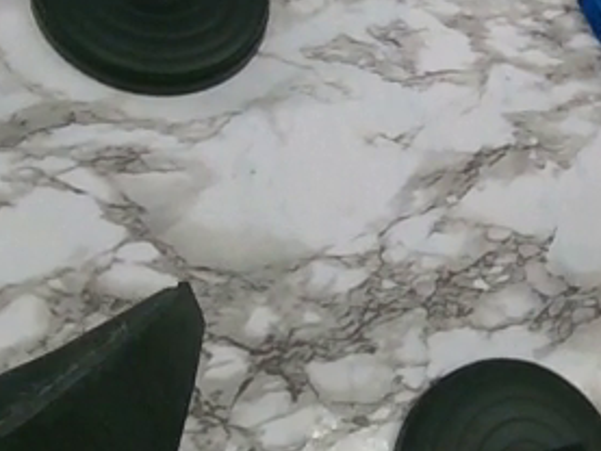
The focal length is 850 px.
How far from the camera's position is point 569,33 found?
0.497m

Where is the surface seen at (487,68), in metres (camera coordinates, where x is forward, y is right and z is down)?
(0.473, 0.106, -0.090)

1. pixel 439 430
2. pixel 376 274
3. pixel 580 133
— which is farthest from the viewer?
pixel 580 133

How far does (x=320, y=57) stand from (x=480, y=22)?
0.341 ft

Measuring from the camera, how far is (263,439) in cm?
37.2

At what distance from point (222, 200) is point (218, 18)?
92 mm

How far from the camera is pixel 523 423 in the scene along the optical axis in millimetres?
379

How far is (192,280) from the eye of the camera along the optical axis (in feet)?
1.284

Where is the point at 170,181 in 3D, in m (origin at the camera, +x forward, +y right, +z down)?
(0.406, -0.058, -0.021)

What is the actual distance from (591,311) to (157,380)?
0.340m

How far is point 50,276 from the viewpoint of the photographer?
379 millimetres

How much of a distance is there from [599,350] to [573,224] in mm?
70

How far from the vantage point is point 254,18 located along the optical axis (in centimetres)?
43.6

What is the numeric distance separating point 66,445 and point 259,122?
0.331 m

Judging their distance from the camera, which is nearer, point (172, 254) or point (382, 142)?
point (172, 254)

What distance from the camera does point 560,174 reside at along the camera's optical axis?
0.456 metres

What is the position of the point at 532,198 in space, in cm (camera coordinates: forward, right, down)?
(44.6, 12.5, -1.5)

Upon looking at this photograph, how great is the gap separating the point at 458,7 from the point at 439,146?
0.312 feet

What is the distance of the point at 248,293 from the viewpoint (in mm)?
394

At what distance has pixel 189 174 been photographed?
0.410 meters

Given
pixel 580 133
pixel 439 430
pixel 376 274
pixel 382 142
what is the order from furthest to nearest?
pixel 580 133 → pixel 382 142 → pixel 376 274 → pixel 439 430

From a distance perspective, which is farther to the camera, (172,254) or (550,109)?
(550,109)
